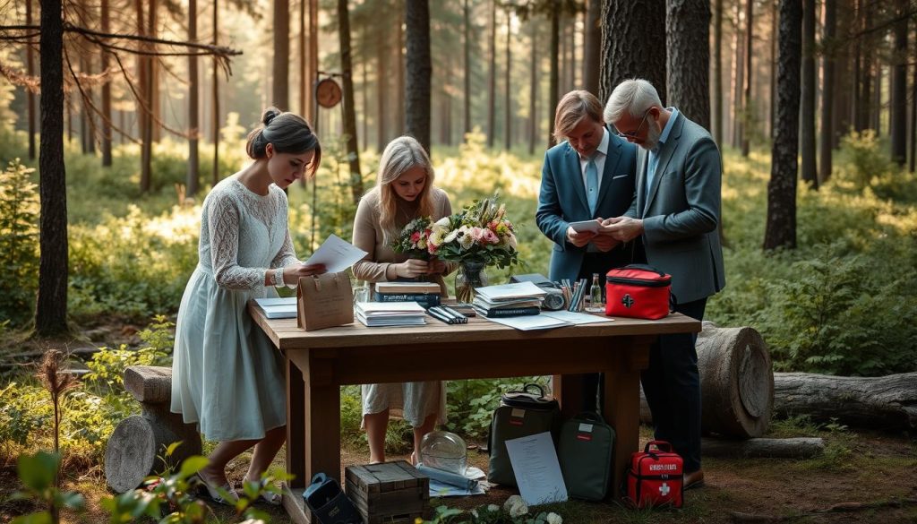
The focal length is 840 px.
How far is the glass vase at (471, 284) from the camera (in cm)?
439.1
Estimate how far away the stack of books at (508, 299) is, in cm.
410.2
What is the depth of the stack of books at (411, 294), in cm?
423.8
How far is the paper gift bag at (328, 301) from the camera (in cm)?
368.2
